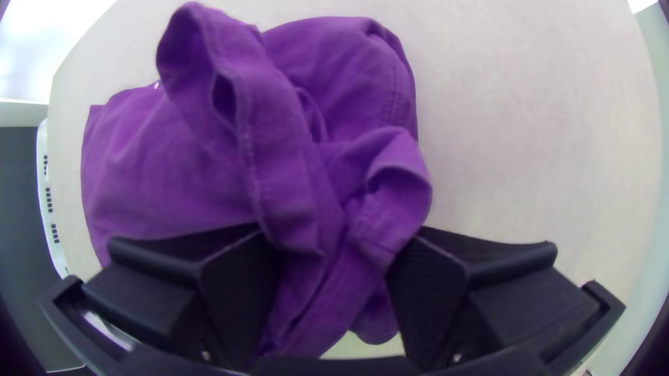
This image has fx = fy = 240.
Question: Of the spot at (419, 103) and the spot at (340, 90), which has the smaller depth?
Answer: the spot at (340, 90)

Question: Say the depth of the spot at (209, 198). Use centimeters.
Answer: 8.1 cm

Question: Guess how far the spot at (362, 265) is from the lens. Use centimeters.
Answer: 7.7 cm

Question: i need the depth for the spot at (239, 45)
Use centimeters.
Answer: 6.6 cm

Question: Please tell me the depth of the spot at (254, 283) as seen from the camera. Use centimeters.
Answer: 6.4 cm

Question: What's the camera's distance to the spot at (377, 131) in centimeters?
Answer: 8.2 cm

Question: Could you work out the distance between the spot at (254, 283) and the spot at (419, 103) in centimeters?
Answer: 11.8 cm

